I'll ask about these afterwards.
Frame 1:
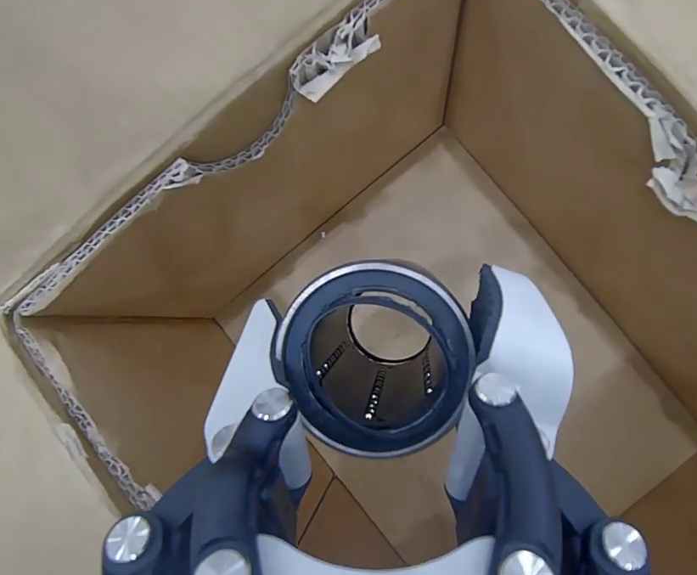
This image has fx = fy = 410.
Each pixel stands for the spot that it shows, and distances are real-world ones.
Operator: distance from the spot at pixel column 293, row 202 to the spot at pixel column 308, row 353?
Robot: Approx. 15.1 cm
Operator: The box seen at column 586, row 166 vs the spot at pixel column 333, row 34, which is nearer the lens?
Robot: The spot at pixel column 333, row 34
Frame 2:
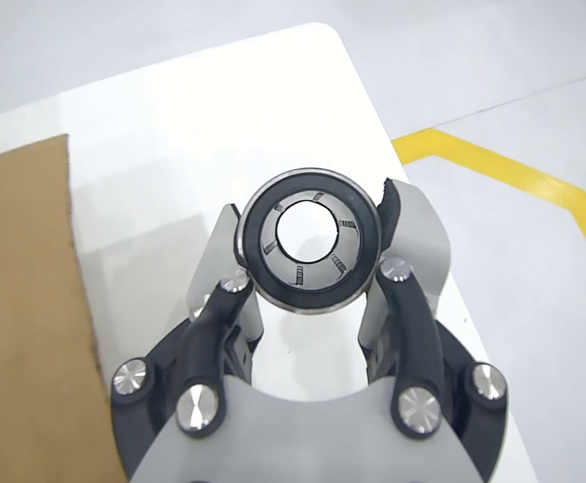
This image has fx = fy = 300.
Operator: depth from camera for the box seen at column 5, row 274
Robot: Approx. 13.4 cm
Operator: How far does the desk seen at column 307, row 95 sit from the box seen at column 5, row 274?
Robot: Approx. 29.9 cm
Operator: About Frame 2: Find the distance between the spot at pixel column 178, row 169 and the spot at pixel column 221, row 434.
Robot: Approx. 30.3 cm
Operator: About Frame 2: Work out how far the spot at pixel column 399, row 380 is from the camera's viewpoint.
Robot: Approx. 6.6 cm
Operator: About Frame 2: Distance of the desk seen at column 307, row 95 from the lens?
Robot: Approx. 32.5 cm
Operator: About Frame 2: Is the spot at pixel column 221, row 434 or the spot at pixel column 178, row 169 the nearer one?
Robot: The spot at pixel column 221, row 434
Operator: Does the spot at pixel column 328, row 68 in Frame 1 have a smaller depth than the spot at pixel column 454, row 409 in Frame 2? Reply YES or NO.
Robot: NO
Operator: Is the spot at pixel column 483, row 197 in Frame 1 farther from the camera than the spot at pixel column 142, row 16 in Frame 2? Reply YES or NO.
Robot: NO
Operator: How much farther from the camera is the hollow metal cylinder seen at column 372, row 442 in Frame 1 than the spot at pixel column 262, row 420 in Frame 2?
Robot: 3.2 cm
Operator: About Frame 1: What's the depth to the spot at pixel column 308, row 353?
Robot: Approx. 10.0 cm
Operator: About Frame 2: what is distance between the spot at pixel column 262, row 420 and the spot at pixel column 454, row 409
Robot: Approx. 4.6 cm
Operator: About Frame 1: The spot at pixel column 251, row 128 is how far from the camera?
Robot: Approx. 16.4 cm
